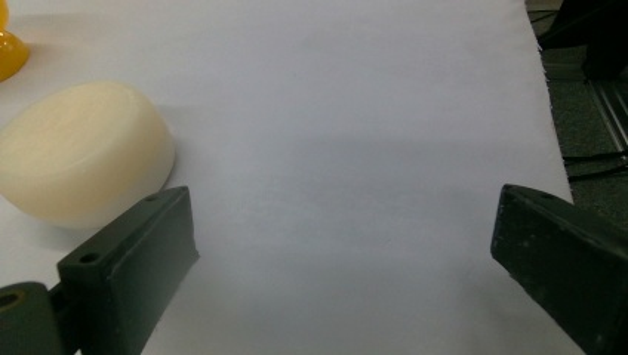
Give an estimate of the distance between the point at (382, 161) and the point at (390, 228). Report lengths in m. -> 0.033 m
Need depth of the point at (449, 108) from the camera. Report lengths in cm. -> 16.1 cm
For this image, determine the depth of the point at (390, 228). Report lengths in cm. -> 12.8 cm
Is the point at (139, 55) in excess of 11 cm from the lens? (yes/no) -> yes
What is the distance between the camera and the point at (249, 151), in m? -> 0.160 m
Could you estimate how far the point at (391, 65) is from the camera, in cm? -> 18.7 cm
